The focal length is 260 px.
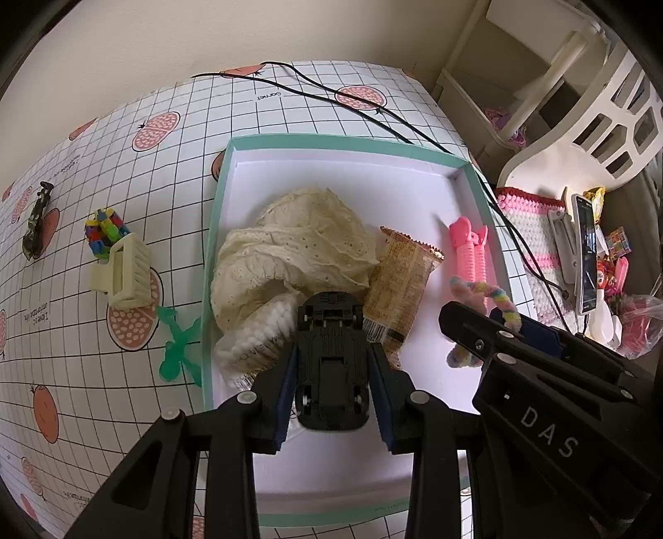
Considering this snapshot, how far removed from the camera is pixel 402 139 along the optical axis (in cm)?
24.2

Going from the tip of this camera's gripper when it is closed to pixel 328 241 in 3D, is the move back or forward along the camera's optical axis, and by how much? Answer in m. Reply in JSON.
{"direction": "forward", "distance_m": 0.020}

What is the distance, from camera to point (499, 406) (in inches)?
2.50

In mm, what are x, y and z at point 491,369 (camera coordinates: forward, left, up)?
(69, -54, -28)

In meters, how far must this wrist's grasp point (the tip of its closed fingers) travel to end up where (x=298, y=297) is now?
0.034

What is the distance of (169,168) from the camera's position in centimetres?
19.8

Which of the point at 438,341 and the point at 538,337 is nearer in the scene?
the point at 538,337

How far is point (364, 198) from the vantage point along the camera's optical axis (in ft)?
0.689

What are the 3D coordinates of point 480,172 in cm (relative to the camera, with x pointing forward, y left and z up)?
(25.2, -18.6, 13.9)

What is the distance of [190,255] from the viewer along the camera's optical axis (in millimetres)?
180

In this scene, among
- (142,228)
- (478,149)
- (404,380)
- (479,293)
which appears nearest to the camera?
(404,380)

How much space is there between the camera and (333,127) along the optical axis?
23.5cm

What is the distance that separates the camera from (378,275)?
6.51 inches

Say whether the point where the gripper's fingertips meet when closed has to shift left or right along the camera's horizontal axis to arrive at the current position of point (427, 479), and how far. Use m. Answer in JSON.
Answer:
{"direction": "right", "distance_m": 0.024}

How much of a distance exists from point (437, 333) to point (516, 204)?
0.699 feet

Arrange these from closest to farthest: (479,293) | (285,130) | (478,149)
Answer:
(479,293)
(285,130)
(478,149)

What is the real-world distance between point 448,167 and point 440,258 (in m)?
0.113

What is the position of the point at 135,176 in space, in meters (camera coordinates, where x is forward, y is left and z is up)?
(0.191, 0.205, 0.114)

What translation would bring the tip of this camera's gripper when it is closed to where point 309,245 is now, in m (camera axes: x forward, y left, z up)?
(0.015, 0.012, 0.058)

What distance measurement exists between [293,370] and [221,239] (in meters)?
0.121

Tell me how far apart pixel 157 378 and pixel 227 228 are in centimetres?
13.1

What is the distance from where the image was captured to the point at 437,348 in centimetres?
18.4

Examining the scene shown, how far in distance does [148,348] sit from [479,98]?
0.666 metres

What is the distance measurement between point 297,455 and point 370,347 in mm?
108

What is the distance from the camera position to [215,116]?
22.3 cm

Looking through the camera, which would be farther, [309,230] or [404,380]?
[309,230]

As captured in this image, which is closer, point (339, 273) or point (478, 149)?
point (339, 273)
